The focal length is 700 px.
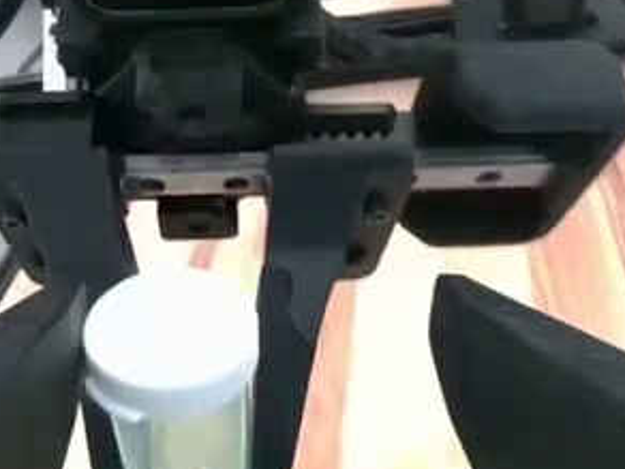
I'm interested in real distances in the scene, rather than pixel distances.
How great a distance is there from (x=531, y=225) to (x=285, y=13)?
3.61 inches

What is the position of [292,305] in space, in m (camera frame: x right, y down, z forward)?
(-0.005, 0.014, 0.140)

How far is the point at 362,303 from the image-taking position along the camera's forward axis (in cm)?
38.7

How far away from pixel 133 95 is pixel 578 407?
0.112 meters

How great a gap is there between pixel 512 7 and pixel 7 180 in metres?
0.468

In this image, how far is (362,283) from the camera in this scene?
39.8 centimetres

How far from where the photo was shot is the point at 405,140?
167mm

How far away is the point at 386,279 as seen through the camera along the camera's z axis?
0.399m

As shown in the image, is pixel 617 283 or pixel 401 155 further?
pixel 617 283

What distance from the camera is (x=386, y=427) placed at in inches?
12.91

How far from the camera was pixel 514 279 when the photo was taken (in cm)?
38.3

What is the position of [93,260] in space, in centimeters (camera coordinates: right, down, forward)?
(-4.6, 0.5, 14.1)

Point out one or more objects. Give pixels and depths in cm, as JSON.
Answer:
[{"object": "white ribbed cap", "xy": [172, 341], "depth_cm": 10.0}]

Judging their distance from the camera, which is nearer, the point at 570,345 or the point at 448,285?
the point at 570,345

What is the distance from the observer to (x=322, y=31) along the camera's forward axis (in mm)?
153

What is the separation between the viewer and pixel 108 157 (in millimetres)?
140

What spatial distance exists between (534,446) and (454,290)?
0.082 feet
